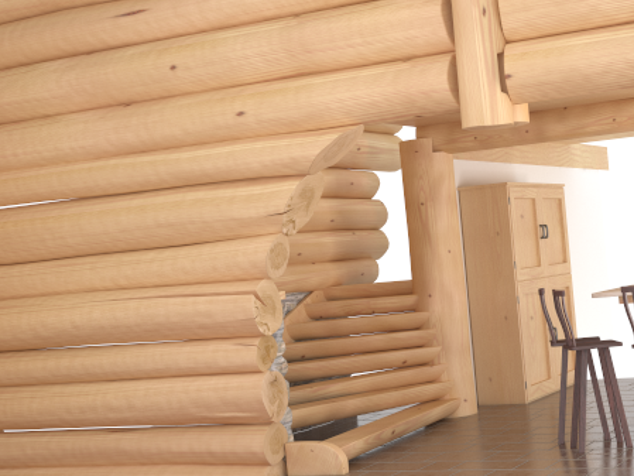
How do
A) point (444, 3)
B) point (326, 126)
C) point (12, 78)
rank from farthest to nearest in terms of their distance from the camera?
1. point (12, 78)
2. point (326, 126)
3. point (444, 3)

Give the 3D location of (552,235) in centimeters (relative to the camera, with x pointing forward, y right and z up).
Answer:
(1457, 277, 3)

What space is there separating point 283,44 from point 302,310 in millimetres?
4000

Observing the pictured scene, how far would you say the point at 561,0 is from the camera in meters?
8.71

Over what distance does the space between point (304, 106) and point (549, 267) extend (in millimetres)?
5437

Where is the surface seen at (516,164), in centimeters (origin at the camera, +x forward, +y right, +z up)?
(1527, 244, 91)

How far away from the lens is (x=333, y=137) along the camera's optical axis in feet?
31.9

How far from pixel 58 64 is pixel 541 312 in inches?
238

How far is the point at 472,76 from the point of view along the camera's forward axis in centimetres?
897

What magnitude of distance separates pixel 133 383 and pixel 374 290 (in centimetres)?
340

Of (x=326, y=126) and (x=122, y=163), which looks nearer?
(x=326, y=126)

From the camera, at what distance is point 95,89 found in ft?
35.7

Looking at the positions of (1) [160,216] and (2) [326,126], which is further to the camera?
(1) [160,216]

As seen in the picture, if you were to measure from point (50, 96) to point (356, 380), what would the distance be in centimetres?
382

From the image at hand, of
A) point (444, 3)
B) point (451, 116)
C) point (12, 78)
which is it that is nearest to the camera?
point (444, 3)

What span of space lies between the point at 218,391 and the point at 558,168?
780 centimetres

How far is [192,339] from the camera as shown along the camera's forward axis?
34.7ft

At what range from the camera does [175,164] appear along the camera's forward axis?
10483mm

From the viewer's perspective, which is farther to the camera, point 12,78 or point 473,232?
point 473,232

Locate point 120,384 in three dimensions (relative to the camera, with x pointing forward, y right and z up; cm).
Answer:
(1088, -164, -124)

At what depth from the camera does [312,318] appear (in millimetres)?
13293

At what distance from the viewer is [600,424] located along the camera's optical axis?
11.3 metres

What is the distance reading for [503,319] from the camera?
530 inches
